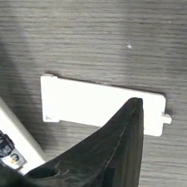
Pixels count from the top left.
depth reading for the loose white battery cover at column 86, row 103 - 19 cm
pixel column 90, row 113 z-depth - 19 cm
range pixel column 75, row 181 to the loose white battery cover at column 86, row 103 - 12 cm
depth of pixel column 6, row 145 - 20 cm
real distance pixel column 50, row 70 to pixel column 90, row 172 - 11 cm
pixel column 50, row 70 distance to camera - 19 cm
